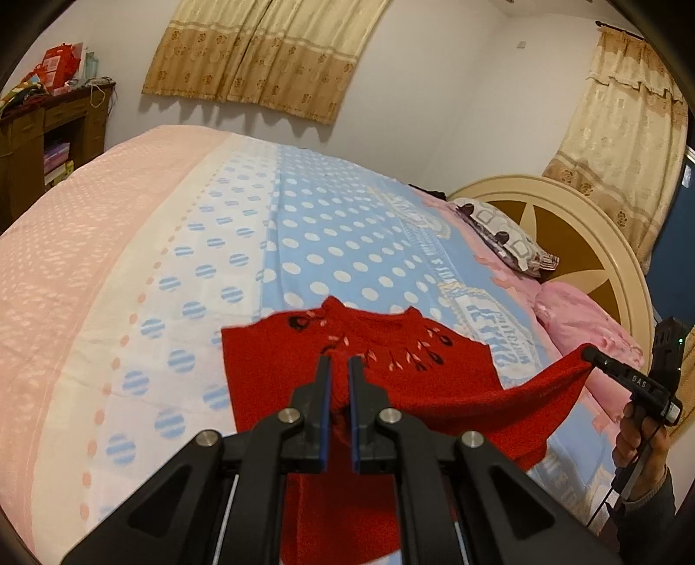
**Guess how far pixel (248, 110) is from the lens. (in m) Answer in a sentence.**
It's about 1.468 m away.

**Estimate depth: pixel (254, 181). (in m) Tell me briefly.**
Looks like 0.586 m.

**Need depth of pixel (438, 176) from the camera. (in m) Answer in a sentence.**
I'd say 1.956 m.

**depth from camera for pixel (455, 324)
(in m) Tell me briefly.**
Depth: 0.461 m.

